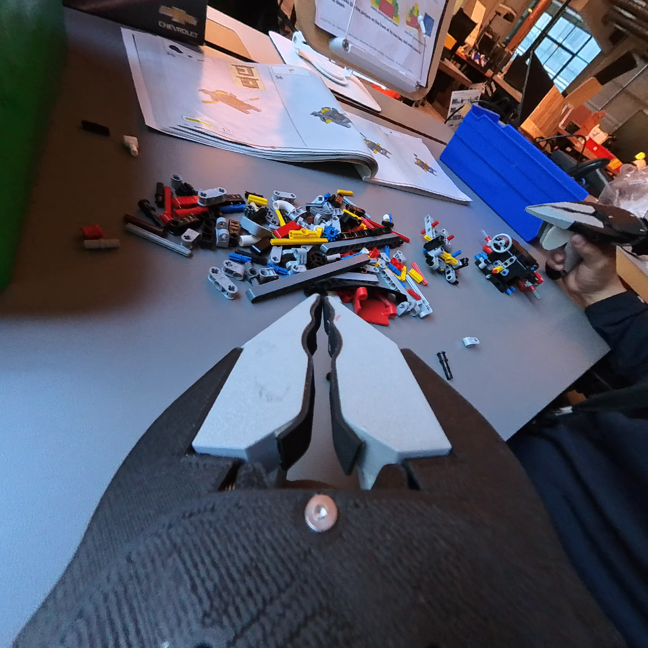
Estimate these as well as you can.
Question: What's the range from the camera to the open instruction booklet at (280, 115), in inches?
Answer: 13.1 inches

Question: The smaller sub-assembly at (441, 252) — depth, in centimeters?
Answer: 30.5 centimeters

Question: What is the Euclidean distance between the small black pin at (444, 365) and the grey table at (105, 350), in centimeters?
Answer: 23.5 centimeters

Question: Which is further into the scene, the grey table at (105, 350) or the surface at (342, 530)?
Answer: The grey table at (105, 350)

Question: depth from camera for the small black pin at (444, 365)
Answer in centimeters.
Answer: 23.4 centimeters

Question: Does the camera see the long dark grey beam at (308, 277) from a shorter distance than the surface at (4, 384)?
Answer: No

